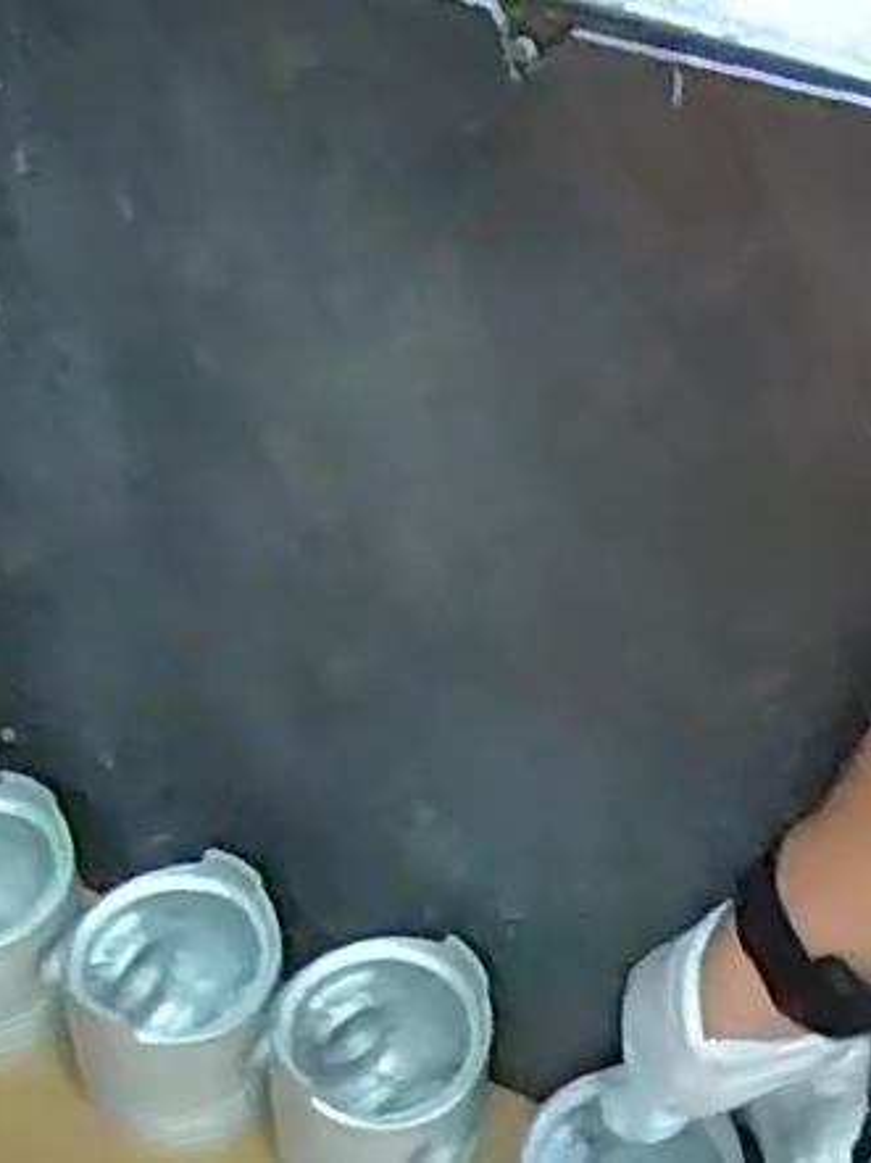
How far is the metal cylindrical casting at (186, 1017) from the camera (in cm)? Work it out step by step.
Edge pixels: (211, 848), (209, 1147)
True span ≈ 12.3 cm
Span in the image = √((211 − 209)² + (1147 − 848)²) = 299 px
Focal length ≈ 1590 px
Distance from the camera = focal length × true span ÷ span in the image = 1590 × 12.3 ÷ 299 = 65.4 cm
